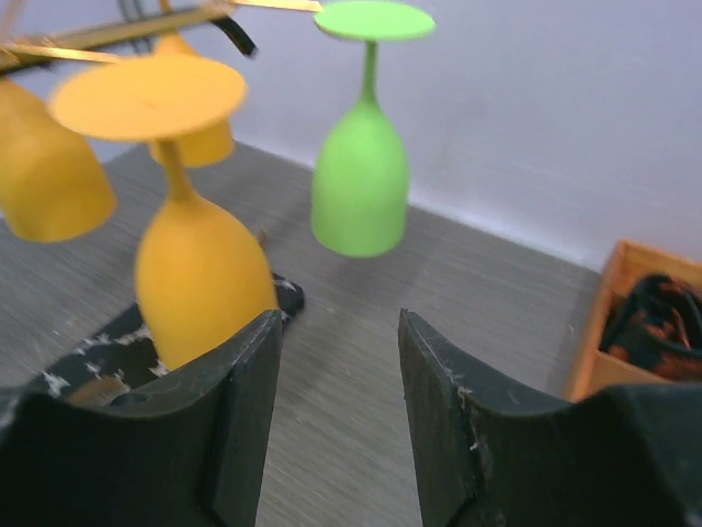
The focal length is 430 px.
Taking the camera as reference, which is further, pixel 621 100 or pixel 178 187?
pixel 621 100

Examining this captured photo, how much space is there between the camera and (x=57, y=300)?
0.467 meters

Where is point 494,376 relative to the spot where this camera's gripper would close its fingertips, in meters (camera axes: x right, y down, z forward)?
(0.033, 0.004, -0.060)

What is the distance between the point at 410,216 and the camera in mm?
567

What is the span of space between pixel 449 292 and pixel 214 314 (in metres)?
0.304

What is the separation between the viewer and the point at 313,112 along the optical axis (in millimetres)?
613

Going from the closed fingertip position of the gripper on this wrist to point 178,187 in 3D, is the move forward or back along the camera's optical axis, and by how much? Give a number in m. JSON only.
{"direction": "forward", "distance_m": 0.056}

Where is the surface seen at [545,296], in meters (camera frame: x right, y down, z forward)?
(0.218, 0.031, 0.466)

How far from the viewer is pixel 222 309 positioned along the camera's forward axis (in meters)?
0.231

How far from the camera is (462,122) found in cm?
50.4

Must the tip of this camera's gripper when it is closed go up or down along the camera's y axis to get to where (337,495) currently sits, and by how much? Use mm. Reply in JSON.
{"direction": "down", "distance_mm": 155}

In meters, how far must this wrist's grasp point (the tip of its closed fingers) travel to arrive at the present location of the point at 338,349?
0.278

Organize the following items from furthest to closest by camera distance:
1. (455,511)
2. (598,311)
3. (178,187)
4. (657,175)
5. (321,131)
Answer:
(321,131) > (657,175) > (598,311) > (178,187) > (455,511)

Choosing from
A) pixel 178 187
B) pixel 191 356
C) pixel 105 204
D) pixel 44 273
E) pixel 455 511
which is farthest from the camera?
pixel 44 273

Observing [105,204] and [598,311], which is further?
[598,311]

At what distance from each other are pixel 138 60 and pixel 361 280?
1.084 ft

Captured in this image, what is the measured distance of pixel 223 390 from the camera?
8.2 cm

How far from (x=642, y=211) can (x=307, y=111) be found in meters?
0.437

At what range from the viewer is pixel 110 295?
47.1 cm

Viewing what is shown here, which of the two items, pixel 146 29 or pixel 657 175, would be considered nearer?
pixel 146 29

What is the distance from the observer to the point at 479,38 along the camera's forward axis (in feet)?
1.446

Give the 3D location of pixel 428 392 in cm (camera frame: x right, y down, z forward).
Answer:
(1.9, 2.8, 9.8)

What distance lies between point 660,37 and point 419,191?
0.980ft

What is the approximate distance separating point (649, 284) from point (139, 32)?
0.436m

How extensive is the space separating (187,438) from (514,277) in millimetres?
478

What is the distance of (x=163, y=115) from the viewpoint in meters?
0.163

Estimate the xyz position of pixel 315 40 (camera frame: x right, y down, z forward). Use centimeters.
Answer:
(-3.8, -29.0, 54.3)
